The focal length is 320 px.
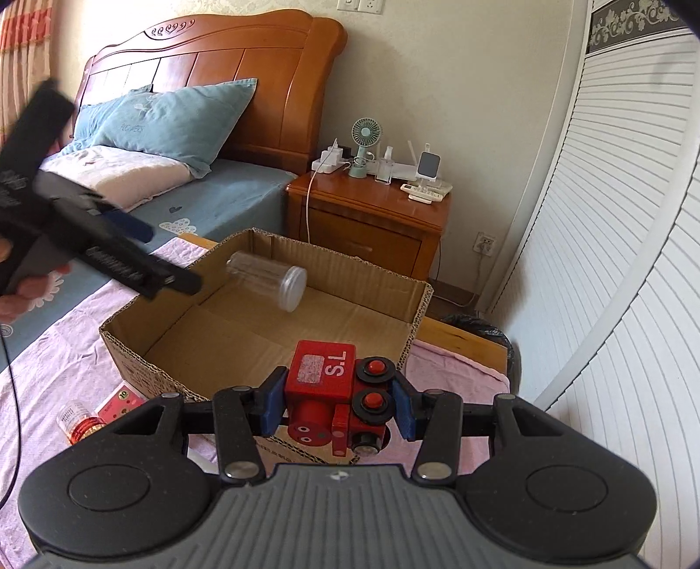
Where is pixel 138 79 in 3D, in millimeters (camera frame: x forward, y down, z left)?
(1103, -1089, 994)

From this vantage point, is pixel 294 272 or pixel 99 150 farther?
pixel 99 150

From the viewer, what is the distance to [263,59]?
928mm

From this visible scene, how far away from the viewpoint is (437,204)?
969 mm

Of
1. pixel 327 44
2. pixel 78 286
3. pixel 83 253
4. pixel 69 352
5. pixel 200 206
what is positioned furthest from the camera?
pixel 327 44

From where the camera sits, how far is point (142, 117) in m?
0.90

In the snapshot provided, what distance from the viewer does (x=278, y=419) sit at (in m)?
0.11

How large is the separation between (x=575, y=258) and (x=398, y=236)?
0.49m

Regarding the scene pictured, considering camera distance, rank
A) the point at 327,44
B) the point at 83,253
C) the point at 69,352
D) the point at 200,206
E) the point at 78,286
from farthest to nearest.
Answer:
the point at 327,44 → the point at 200,206 → the point at 78,286 → the point at 69,352 → the point at 83,253

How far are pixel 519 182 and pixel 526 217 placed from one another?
0.14 metres

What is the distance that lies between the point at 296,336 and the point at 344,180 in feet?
2.56

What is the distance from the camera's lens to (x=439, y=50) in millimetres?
849

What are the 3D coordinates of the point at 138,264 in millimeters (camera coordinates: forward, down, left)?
(168, -21, 119)

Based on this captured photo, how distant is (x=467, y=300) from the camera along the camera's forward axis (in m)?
1.37

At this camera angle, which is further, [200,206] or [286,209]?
[286,209]

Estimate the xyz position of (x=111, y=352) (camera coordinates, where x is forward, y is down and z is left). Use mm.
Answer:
(246, 49, 210)

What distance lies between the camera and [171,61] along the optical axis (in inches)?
40.38

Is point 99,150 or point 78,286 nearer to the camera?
point 78,286

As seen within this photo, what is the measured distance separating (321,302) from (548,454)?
1.192 ft

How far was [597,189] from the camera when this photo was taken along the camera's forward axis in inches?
21.83

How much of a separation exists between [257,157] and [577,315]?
110.8 cm

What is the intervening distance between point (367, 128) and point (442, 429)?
106.3cm

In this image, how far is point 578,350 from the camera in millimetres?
457
